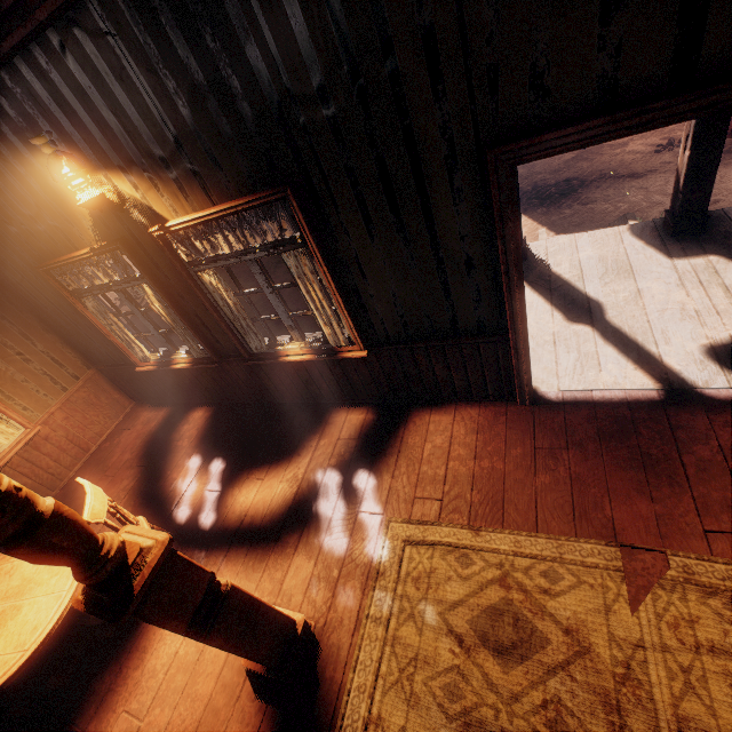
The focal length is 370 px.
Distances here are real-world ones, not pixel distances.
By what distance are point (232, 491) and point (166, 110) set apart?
350 centimetres

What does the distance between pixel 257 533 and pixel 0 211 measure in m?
4.20

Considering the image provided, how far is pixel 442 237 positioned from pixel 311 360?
2.01 metres

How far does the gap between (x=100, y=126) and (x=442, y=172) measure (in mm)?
2596

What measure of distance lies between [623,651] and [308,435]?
316cm

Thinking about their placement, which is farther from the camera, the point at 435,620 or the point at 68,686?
the point at 68,686

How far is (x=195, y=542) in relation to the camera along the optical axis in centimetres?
373

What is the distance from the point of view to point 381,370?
12.5 feet

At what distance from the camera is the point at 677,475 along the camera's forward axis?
2676 millimetres

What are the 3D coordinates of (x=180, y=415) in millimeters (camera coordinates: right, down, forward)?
(-2771, 742, 5457)

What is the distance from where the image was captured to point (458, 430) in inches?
142

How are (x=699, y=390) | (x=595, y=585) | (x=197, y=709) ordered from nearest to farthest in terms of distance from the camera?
(x=595, y=585) → (x=197, y=709) → (x=699, y=390)

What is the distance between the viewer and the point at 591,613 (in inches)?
89.7

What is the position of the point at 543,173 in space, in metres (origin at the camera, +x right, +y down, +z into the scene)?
(4.59, -4.97, 9.44)

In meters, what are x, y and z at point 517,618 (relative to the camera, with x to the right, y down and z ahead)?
(0.99, 1.64, 2.39)

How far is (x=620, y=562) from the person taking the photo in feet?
7.92

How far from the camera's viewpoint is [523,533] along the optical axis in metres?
2.74

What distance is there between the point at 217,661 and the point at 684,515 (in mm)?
3582

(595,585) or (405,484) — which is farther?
(405,484)

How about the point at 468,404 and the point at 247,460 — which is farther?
the point at 247,460

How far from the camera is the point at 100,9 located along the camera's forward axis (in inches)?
87.2

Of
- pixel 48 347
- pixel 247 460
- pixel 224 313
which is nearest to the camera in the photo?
pixel 224 313

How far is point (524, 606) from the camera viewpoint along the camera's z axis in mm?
2418
